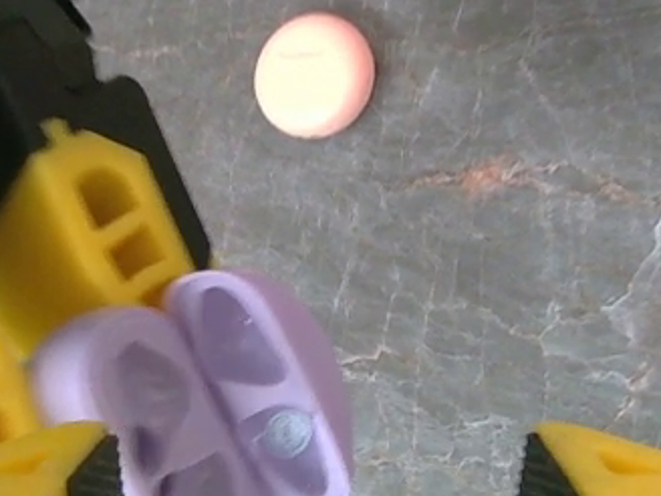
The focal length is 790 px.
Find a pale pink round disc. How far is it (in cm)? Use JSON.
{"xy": [313, 79], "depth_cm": 30.2}
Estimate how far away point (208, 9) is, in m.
0.359
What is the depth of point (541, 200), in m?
0.274
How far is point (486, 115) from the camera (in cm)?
29.0
